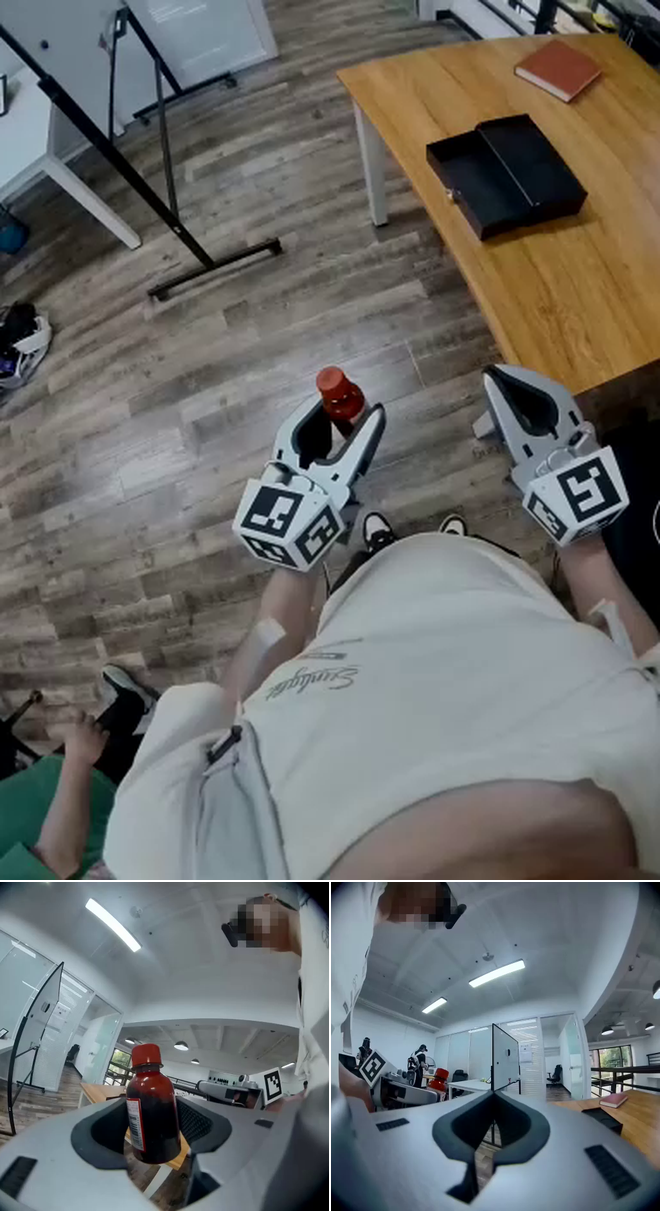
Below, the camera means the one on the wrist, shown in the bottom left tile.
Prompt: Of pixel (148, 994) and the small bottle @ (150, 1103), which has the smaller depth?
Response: The small bottle @ (150, 1103)

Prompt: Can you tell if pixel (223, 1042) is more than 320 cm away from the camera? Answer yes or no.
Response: Yes

